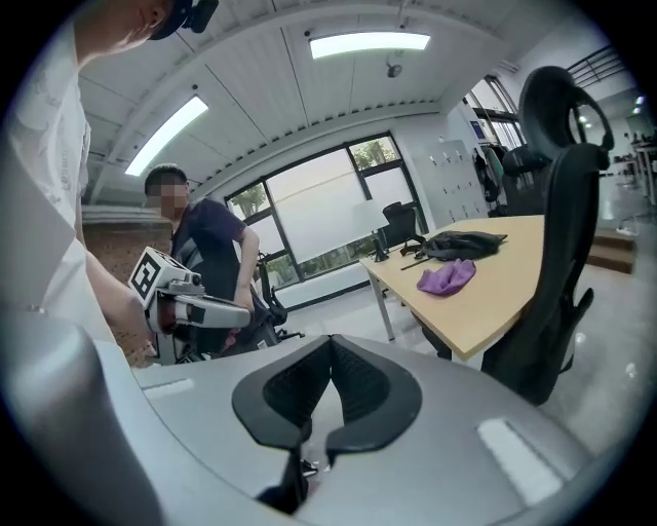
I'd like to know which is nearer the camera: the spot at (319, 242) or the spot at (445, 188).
The spot at (445, 188)
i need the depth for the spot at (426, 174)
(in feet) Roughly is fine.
7ft
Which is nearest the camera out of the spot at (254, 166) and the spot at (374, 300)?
The spot at (374, 300)
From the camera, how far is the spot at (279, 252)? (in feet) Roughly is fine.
10ft
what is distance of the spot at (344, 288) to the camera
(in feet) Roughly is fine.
9ft
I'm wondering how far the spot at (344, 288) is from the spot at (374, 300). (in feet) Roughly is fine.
2ft
